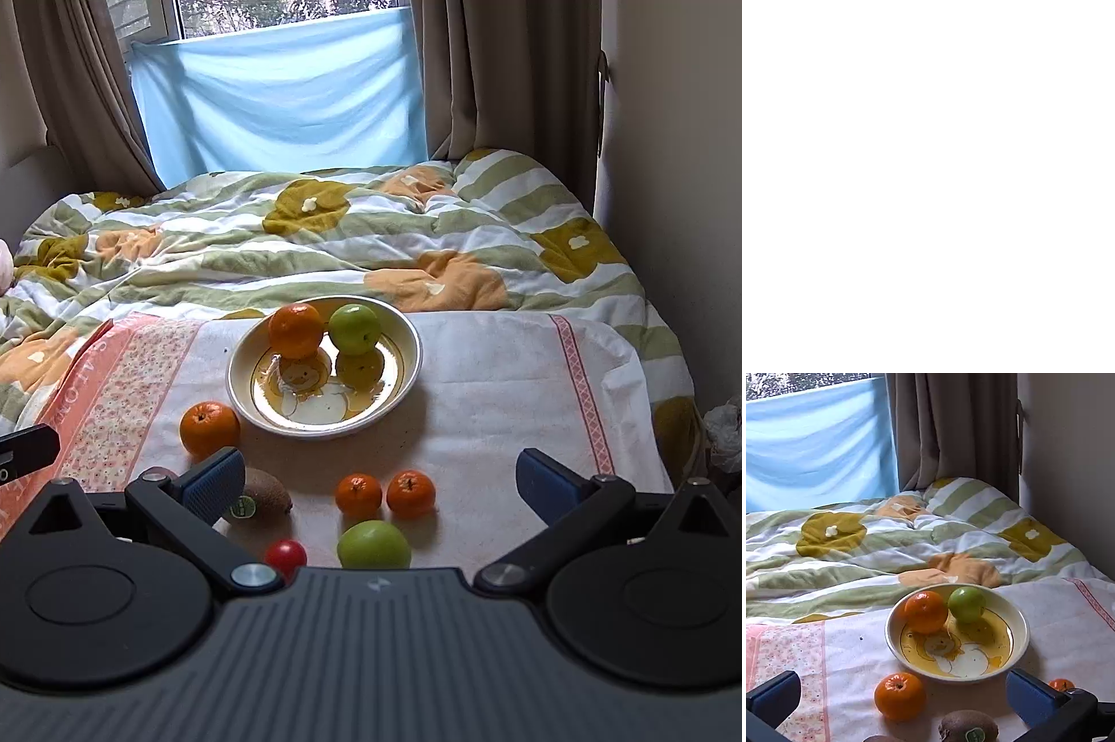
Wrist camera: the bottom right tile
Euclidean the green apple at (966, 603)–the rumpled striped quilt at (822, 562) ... 65.6 cm
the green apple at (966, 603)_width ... 5.4 cm
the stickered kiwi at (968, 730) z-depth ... 30.6 cm
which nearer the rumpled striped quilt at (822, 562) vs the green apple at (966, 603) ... The green apple
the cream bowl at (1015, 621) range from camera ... 45.6 cm
